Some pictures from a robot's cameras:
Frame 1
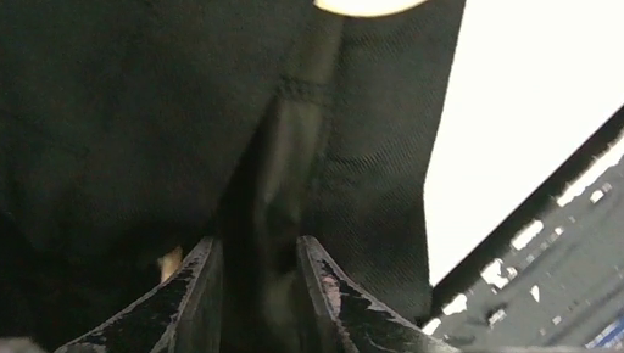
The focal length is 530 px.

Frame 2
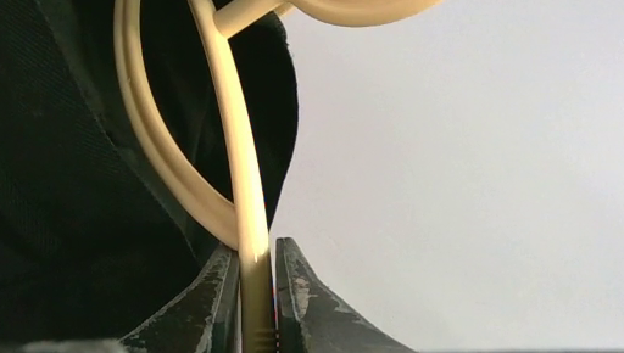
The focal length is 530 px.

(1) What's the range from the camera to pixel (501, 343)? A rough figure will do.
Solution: ~68 centimeters
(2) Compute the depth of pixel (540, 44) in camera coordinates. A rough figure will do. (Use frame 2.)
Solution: ~65 centimeters
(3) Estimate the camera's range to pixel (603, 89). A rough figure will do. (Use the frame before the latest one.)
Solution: ~17 centimeters
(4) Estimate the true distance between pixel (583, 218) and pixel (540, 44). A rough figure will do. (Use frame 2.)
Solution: ~21 centimeters
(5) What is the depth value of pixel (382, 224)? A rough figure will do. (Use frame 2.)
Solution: ~69 centimeters
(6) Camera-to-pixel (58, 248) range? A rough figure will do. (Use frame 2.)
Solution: ~15 centimeters
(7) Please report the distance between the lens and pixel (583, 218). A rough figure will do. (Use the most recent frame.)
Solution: ~65 centimeters
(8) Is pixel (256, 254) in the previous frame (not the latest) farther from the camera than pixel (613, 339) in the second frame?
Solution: no
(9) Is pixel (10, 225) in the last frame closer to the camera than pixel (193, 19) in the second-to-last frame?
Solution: no
